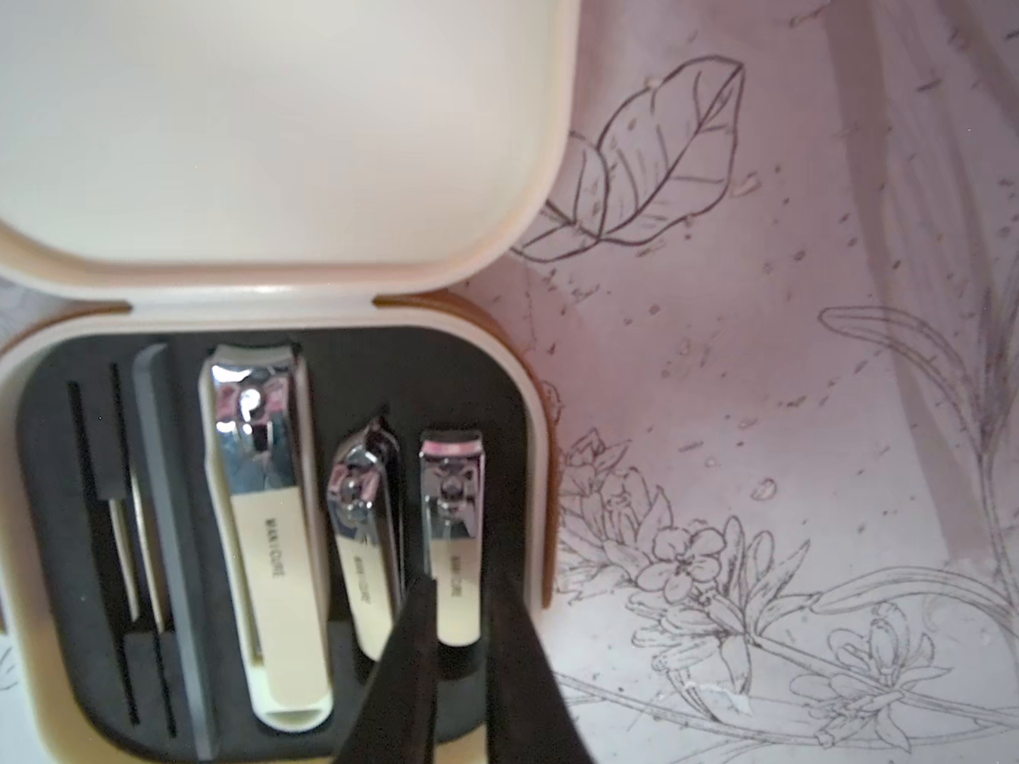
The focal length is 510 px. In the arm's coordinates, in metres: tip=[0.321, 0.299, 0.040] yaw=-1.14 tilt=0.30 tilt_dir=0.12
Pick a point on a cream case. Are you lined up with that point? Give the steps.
Cream case: at (208, 95)
Going straight down, the gripper lands at: (460, 563)
Gap right in the picture ~ -0.040 m
Gap up in the picture ~ 0.085 m
Picture right, in the arm's axes = (cos(yaw), sin(yaw)) = (cos(-1.14), sin(-1.14)) = (0.418, -0.909)
Picture up, in the arm's axes = (-sin(yaw), cos(yaw)) = (0.909, 0.418)
Move = gap right * picture right + gap up * picture up = -0.040 * (0.418, -0.909) + 0.085 * (0.909, 0.418) = (0.061, 0.072) m
New position = tip + move = (0.321, 0.299) + (0.061, 0.072) = (0.382, 0.371) m
Length of the move = sqrt(0.061**2 + 0.072**2) = 0.094 m
Lined up (within 0.02 m)? 0.094 >= 0.02, so no
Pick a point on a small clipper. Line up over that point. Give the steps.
Small clipper: at (451, 455)
Going straight down, the gripper lands at: (460, 563)
Gap right in the picture ~ -0.003 m
Gap up in the picture ~ 0.023 m
Picture right, in the arm's axes = (cos(yaw), sin(yaw)) = (cos(-1.14), sin(-1.14)) = (0.418, -0.909)
Picture up, in the arm's axes = (-sin(yaw), cos(yaw)) = (0.909, 0.418)
Move = gap right * picture right + gap up * picture up = -0.003 * (0.418, -0.909) + 0.023 * (0.909, 0.418) = (0.020, 0.012) m
New position = tip + move = (0.321, 0.299) + (0.020, 0.012) = (0.341, 0.311) m
Length of the move = sqrt(0.020**2 + 0.012**2) = 0.023 m
Lined up to begin with (within 0.02 m)? 0.023 >= 0.02, so no
